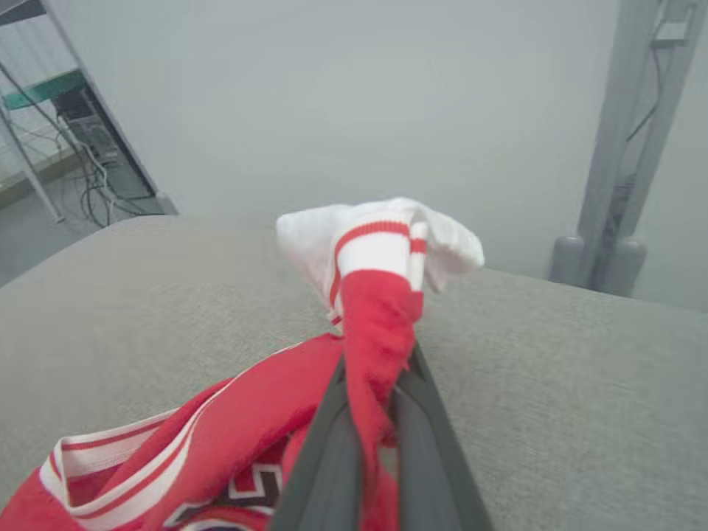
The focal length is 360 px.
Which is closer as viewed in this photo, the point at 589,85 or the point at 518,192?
the point at 589,85

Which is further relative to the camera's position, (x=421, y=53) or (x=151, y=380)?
(x=421, y=53)

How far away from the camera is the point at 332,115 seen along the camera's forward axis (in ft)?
1.971

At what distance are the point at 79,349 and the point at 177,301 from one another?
3.90 inches

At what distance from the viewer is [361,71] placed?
529 mm

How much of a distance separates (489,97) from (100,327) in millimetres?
521

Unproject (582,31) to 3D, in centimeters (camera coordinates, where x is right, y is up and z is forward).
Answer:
(23.8, 24.4, 37.5)

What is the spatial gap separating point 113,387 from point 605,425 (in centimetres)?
35.3

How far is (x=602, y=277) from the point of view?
0.508 meters

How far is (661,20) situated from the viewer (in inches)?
13.24

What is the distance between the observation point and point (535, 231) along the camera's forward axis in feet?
1.751

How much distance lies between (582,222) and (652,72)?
0.616 ft

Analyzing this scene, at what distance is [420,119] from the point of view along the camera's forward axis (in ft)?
1.765

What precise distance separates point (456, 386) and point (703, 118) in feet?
1.340

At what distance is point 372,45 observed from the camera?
499 millimetres

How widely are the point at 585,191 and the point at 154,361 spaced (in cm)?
52.7

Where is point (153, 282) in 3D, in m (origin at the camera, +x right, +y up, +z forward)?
(-0.233, -0.020, 0.437)

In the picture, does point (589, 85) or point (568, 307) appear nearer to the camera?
point (568, 307)

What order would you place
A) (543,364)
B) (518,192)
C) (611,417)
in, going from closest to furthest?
(611,417) → (543,364) → (518,192)

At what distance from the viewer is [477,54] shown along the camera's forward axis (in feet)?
1.468

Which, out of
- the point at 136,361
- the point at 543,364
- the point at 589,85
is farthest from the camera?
the point at 589,85

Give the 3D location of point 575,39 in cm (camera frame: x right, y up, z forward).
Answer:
(23.5, 24.0, 38.4)

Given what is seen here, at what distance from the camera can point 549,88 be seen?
1.388 feet
